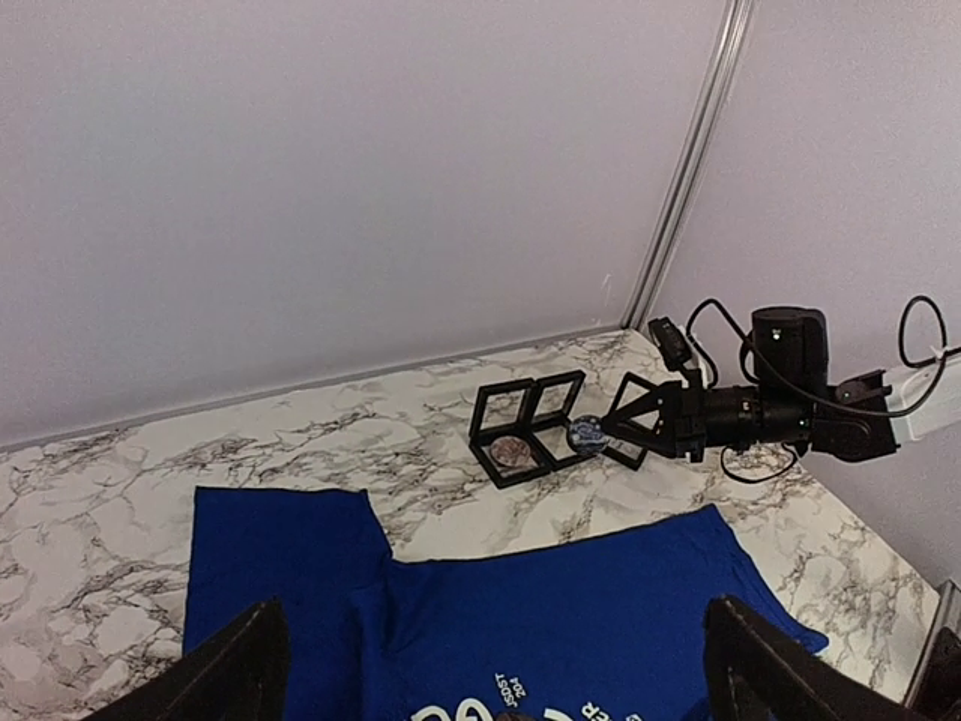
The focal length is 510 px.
Prompt: How deep is the garment located at (x=586, y=630) relative to the fingertips, in the gripper's pointing direction (metres)?
Response: 0.202m.

Prompt: does the gripper need to shift right to line up with the garment located at (x=586, y=630)
Response: Yep.

